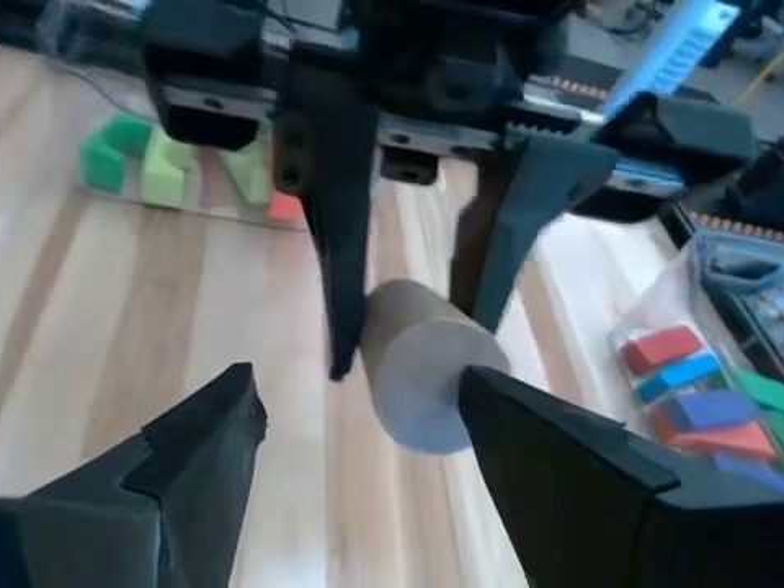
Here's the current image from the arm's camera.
Estimate the left/right move needed to align the gripper with the red block at (672, 343).
10.9 in to the right.

Estimate the left/right move needed to align the gripper with the tan cylinder.
0.5 in to the right.

how far forward must the claw go to be level with the red block at (672, 343)
~11.8 in.

Where along the depth axis is the tan cylinder, counting from the camera?
~4.8 in.

